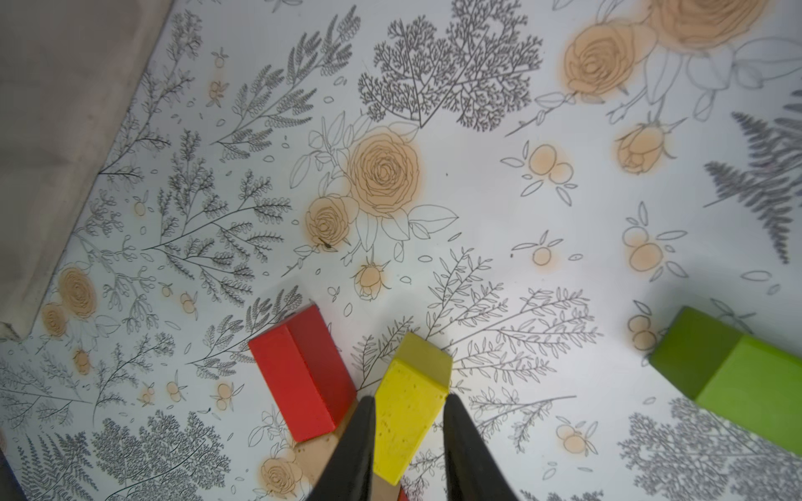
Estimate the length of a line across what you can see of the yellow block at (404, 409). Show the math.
True span ≈ 2.9 cm
Edges: (375, 394), (431, 424)
Span in pixels = √((431 - 375)² + (424 - 394)²) = 64 px
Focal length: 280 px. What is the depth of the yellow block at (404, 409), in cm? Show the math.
Distance = focal length × true span / span in pixels = 280 × 2.9 / 64 = 12.7 cm
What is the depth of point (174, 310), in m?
0.197
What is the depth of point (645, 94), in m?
0.117
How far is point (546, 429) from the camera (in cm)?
14.8
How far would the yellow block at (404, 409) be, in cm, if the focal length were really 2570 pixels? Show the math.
Distance = focal length × true span / span in pixels = 2570 × 2.9 / 64 = 116.5 cm
